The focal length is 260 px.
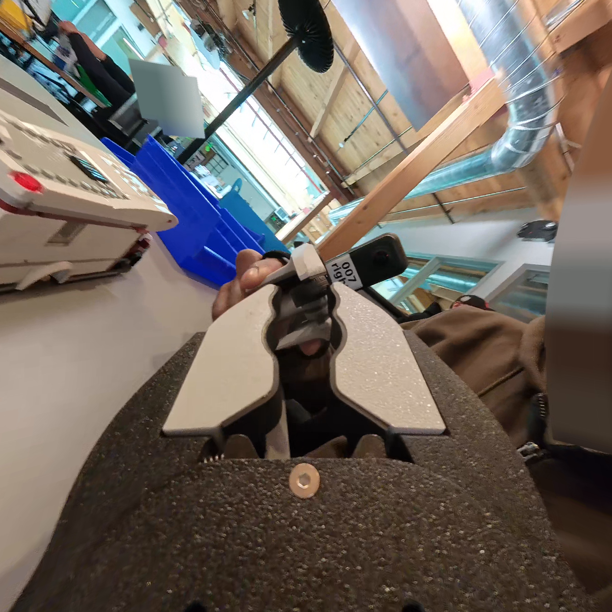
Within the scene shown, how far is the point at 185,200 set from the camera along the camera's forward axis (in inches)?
16.22

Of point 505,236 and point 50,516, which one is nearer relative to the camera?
point 50,516

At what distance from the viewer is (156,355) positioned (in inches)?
8.19

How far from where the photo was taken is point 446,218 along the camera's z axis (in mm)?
3878

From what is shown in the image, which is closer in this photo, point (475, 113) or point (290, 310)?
point (290, 310)

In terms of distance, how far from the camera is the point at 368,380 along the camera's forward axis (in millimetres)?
75

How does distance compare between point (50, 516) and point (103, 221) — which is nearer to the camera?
point (50, 516)

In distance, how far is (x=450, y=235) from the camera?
135.93 inches

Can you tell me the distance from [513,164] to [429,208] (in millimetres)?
2662

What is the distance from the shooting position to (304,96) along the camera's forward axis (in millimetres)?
4930

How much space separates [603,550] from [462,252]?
3.326 meters

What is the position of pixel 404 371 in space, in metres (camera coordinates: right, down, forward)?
(0.030, 0.020, 0.078)

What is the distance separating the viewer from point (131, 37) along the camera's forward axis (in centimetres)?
478.9

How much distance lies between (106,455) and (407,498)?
0.064m

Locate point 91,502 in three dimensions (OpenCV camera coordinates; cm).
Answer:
(-4.2, 3.8, 5.0)

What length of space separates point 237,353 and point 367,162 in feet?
17.600

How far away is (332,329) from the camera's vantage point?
0.104m

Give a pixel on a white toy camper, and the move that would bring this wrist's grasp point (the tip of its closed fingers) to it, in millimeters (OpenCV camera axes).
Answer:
(66, 212), offset (-125, -39, -9)

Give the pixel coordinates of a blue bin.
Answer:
(198, 212)
